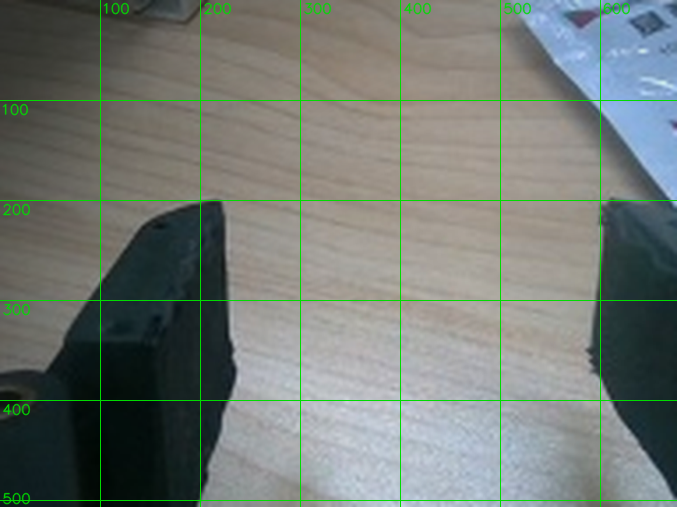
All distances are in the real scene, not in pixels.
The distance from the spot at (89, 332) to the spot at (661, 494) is 4 in.
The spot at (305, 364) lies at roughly 5 in from the camera.
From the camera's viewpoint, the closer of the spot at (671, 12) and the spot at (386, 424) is the spot at (386, 424).
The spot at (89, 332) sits 3 in from the camera.
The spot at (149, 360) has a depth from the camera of 3 in.
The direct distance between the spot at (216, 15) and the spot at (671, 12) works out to 4 in.
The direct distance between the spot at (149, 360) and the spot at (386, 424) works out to 3 in.
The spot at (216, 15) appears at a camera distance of 8 in.
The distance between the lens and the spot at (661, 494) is 5 in.
